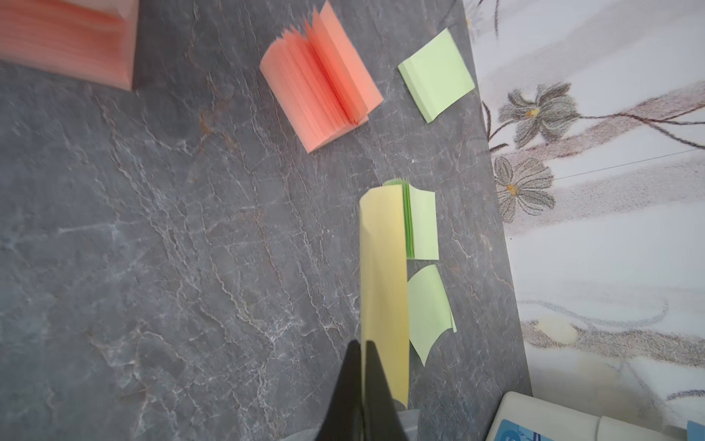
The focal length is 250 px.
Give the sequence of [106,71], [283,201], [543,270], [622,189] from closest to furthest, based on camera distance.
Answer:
[106,71]
[283,201]
[622,189]
[543,270]

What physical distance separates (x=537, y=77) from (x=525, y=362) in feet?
1.39

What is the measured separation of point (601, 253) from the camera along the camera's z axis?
0.34 meters

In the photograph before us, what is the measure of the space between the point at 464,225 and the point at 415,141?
140 mm

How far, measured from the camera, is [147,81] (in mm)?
174

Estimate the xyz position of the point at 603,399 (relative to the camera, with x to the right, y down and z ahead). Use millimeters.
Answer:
(341, 242, 346)

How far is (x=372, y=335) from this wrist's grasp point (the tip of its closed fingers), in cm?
1.9

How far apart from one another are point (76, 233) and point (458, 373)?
14.74 inches

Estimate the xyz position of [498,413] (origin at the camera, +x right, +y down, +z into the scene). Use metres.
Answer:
(0.187, 0.250, 0.333)

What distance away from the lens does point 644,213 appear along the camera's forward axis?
30.6cm

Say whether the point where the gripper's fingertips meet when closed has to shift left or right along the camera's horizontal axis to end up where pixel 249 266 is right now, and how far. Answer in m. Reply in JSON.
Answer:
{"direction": "left", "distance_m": 0.085}

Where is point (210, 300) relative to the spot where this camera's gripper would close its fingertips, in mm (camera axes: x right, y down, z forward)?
(-105, 6, 80)

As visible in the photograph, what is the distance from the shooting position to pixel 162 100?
17.7 cm

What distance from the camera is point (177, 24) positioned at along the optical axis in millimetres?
191

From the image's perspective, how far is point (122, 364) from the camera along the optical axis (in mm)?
145

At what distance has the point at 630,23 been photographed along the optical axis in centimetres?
30.1

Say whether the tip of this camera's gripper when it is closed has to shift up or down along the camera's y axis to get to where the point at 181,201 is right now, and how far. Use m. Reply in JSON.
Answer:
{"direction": "up", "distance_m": 0.059}

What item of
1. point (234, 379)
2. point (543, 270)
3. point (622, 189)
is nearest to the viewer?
point (234, 379)

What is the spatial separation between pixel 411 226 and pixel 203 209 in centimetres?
20.5

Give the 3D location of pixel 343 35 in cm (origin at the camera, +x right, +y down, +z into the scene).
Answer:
(-1.2, -13.4, 19.9)

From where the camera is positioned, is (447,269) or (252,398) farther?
(447,269)

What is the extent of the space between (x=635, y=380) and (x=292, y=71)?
531mm

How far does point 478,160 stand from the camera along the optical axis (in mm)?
425

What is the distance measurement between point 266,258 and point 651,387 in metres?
0.49

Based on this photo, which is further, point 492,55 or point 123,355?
point 492,55

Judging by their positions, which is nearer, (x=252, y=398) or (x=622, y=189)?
(x=252, y=398)

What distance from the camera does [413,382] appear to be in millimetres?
265
